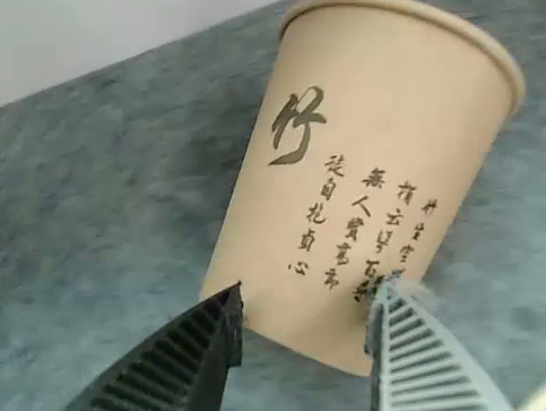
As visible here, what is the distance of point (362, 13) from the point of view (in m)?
0.127

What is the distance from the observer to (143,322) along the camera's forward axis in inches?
7.12

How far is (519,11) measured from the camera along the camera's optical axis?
0.678ft

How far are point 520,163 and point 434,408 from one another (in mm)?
122

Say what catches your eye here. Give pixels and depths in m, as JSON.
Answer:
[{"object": "tan paper cup", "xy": [371, 168], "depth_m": 0.129}]

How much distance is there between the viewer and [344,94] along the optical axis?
128mm

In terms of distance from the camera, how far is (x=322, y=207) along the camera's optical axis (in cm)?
13.2

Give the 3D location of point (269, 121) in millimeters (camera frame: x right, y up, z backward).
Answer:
(-1, 23, -142)

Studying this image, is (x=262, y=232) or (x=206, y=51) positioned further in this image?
(x=206, y=51)

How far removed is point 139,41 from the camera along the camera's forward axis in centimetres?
23.4

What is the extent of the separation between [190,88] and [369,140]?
0.116m

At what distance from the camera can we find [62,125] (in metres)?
0.226

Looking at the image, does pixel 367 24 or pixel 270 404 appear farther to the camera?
pixel 270 404

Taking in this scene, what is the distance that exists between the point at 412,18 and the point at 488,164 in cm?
8.0

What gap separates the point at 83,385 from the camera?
17.5 centimetres

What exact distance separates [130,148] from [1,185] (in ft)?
0.194

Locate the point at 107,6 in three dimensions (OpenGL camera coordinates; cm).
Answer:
(-6.9, 8.4, -21.6)
